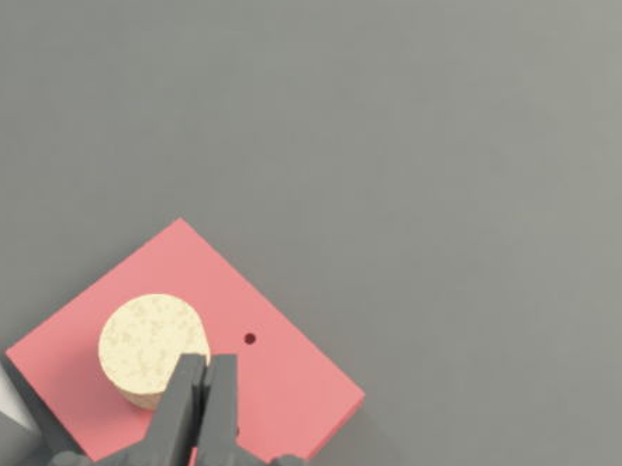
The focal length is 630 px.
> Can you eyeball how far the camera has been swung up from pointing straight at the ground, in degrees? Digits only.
29
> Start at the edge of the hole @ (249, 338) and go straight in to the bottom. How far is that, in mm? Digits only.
6
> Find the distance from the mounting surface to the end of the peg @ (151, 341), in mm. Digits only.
21
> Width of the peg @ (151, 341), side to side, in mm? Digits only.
36
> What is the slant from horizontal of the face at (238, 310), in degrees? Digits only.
0
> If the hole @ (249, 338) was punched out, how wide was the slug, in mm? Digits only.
5
